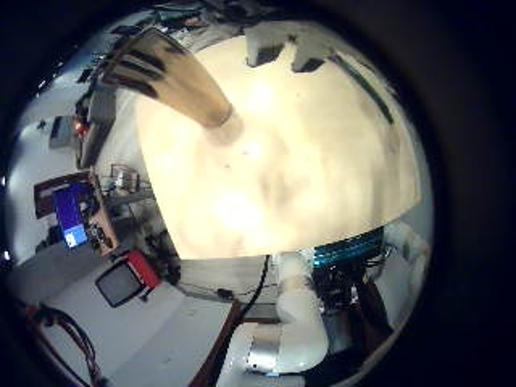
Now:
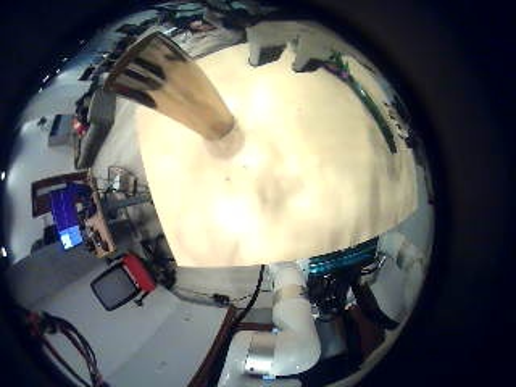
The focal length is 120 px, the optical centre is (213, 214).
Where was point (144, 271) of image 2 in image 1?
[148, 267]
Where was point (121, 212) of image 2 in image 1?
[125, 209]
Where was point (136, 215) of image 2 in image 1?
[139, 211]
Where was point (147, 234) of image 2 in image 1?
[151, 230]
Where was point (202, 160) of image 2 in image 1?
[202, 150]
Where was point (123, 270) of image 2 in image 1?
[127, 266]
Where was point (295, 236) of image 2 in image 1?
[299, 224]
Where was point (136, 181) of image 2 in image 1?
[138, 177]
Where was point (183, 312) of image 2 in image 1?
[187, 307]
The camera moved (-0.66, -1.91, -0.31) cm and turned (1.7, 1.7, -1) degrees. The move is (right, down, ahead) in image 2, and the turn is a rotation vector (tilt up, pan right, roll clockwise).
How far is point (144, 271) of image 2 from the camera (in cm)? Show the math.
Match in image 1: (148, 267)
Lens distortion: too large to triangulate
Depth by eye ≈ 106.3 cm
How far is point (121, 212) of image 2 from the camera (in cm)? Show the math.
Match in image 1: (125, 209)
Lens distortion: too large to triangulate
Depth by eye ≈ 176.9 cm
